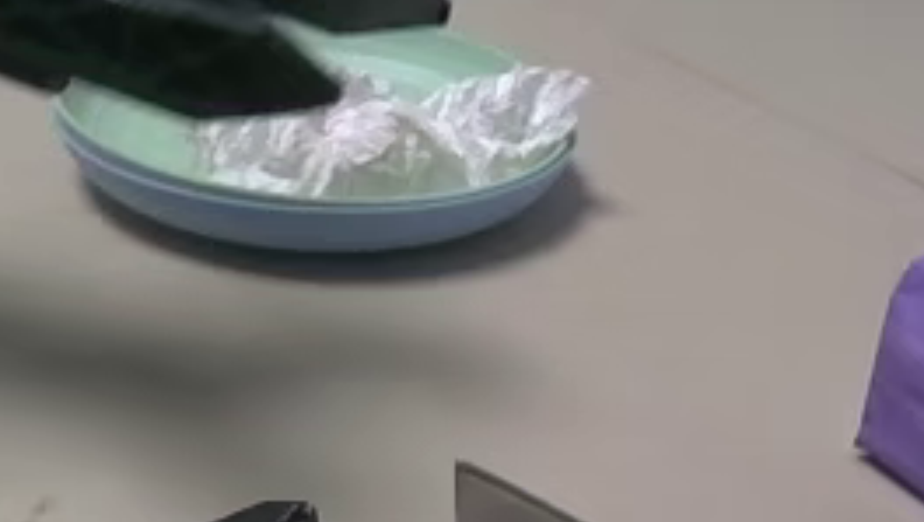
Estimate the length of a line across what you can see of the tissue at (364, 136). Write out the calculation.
Actual span ≈ 13.2 cm
Opposite edges: (200, 144), (574, 128)
Apparent span = √((574 − 200)² + (144 − 128)²) = 374 px
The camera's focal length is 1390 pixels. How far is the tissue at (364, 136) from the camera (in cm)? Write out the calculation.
Distance = focal length × actual span / apparent span = 1390 × 13.2 / 374 = 49.1 cm
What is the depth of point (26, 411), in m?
0.362
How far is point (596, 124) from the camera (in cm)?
61.1
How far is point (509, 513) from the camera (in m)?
0.270
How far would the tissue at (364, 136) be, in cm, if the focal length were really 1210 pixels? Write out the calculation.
Distance = focal length × actual span / apparent span = 1210 × 13.2 / 374 = 42.7 cm
